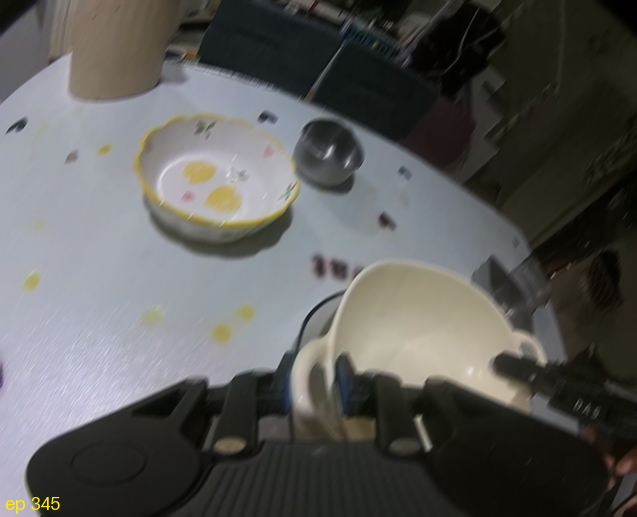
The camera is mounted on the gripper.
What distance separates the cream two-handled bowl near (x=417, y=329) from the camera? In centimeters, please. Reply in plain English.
The cream two-handled bowl near (x=417, y=329) lies at roughly 22.5 centimeters from the camera.

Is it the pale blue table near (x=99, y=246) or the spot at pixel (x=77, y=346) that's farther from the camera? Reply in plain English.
For the pale blue table near (x=99, y=246) versus the spot at pixel (x=77, y=346), the deeper object is the pale blue table near (x=99, y=246).

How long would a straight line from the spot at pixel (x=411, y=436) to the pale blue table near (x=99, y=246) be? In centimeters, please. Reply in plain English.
Going straight from the spot at pixel (x=411, y=436) to the pale blue table near (x=99, y=246) covers 25.2 centimeters.

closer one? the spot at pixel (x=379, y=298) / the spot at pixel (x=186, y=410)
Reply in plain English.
Of the two, the spot at pixel (x=379, y=298) and the spot at pixel (x=186, y=410), the one nearest the camera is the spot at pixel (x=186, y=410).

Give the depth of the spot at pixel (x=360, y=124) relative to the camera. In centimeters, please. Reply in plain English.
The spot at pixel (x=360, y=124) sits 91.8 centimeters from the camera.

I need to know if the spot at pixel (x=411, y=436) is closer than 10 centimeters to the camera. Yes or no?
yes

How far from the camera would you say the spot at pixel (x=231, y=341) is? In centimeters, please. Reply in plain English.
The distance from the camera to the spot at pixel (x=231, y=341) is 22.0 centimeters.

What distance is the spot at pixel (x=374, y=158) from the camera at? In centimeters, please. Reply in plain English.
From the viewpoint of this photo, the spot at pixel (x=374, y=158) is 46.9 centimeters away.

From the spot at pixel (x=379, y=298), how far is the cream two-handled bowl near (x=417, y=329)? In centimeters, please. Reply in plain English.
The direct distance between the spot at pixel (x=379, y=298) and the cream two-handled bowl near (x=417, y=329) works out to 4.9 centimeters.

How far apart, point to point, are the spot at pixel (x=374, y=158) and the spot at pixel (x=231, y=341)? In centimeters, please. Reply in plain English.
The direct distance between the spot at pixel (x=374, y=158) and the spot at pixel (x=231, y=341) works out to 40.0 centimeters.

